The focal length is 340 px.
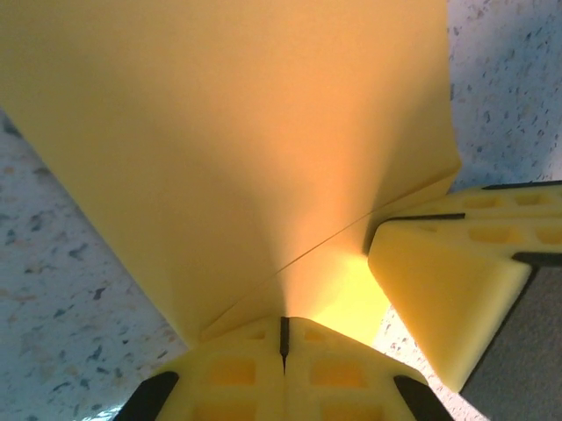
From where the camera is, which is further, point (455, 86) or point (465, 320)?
point (455, 86)

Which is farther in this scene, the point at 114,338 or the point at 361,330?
the point at 361,330

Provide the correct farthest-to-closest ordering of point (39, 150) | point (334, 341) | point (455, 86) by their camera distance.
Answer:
1. point (455, 86)
2. point (334, 341)
3. point (39, 150)

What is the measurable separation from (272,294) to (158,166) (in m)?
0.04

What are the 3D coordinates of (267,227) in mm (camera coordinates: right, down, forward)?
(-3, 4, 80)

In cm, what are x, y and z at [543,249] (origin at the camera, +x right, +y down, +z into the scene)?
(5.1, 0.8, 6.6)

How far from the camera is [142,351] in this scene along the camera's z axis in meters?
0.08

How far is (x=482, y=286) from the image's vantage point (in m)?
0.07

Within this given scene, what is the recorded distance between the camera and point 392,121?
0.292ft

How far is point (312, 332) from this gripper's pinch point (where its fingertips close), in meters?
0.01

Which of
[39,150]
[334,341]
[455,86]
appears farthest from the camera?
[455,86]

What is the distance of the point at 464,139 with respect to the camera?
4.26 inches

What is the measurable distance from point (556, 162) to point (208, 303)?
157mm

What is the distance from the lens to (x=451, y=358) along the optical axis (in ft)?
0.25

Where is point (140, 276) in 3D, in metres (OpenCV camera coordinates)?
(-0.028, 0.014, 0.069)

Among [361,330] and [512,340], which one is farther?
[361,330]

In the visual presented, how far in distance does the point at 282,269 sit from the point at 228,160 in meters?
0.03

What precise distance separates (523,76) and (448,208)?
5.7 centimetres

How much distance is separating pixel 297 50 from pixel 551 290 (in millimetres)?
66

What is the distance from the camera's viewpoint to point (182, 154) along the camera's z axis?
0.07 m

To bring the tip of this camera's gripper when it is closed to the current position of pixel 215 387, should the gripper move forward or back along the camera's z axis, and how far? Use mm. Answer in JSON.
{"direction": "back", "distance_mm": 34}

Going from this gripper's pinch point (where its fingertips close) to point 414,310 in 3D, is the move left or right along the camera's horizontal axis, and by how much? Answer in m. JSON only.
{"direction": "right", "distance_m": 0.032}

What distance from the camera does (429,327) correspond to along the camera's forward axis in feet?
0.26

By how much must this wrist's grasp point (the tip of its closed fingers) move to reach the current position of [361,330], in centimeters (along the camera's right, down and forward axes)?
(2.6, 0.6, 2.1)

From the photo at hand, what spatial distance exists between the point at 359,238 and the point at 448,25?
61 mm

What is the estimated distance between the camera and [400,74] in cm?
8.5

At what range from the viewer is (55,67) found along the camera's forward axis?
5.1 centimetres
